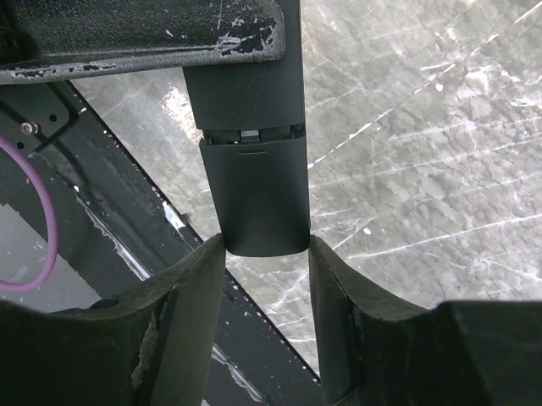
I'm trying to tell which is farther from the camera, point x=373, y=68 or the black remote control near x=255, y=190.

point x=373, y=68

How far is point x=312, y=326 to the black remote control near x=255, y=190? (Unit: centimeters) A rough figure will do. Write numbers in words.

twenty-six centimetres

How far away from the viewer does point x=89, y=128 sit? (Unit: centimeters) A rough figure will do. Write numbers in words.

twenty-nine centimetres

Guess how far point x=163, y=353 is from the lens. (Unit: centimeters) A rough figure will do. Write numbers in words.

seven centimetres

does point x=333, y=30 sit further than 70 centimetres away from the lens
Return a boolean.

false

Estimate, in the real 3D scene, the distance from point x=41, y=277 to point x=334, y=178. (Unit: centimeters) A rough figure will do. Write numbers in words.

twenty-seven centimetres

